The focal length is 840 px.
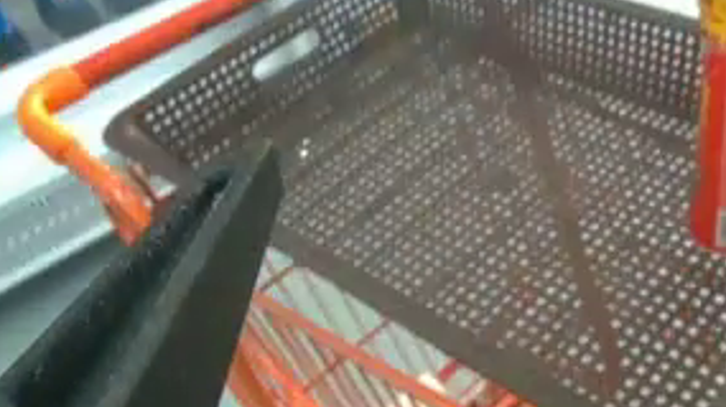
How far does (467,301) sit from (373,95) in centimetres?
24.9

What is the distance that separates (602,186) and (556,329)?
134 millimetres

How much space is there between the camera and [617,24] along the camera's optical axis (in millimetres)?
653

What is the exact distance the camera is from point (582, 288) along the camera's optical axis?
0.560 meters

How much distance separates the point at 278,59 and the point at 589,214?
315 millimetres

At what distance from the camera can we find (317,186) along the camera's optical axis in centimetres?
69.8

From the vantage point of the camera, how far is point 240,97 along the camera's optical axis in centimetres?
74.9

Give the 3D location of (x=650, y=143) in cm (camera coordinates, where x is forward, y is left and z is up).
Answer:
(63.3, -22.8, 4.8)

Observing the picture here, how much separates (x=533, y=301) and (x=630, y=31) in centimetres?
24.2

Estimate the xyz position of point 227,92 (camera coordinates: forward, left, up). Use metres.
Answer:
(0.743, 0.108, 0.093)

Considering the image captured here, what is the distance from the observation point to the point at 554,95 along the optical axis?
2.291 feet

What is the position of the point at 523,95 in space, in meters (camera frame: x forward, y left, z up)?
(0.708, -0.139, 0.094)

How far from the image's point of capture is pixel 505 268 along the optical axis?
1.940ft

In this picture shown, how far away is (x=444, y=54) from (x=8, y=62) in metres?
1.367

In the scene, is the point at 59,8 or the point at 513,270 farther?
the point at 59,8

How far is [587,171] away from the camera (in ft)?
2.077

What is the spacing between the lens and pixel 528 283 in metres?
0.577

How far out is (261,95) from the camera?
0.758m

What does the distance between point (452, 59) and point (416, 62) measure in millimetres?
33
